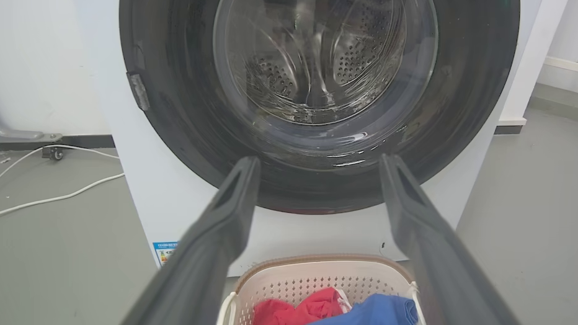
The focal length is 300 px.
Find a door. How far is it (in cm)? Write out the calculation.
Position in the image: (472, 52)
Endpoints: (126, 71), (508, 71)
Size in pixels = 508 - 126 = 382 px
True size ≈ 48.4 cm
Distance from the camera = focal length × true size / size in pixels = 300 × 48.4 / 382 = 38.0 cm
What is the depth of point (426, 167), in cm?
47.8
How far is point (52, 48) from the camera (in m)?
0.863
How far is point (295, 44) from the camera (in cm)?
44.1
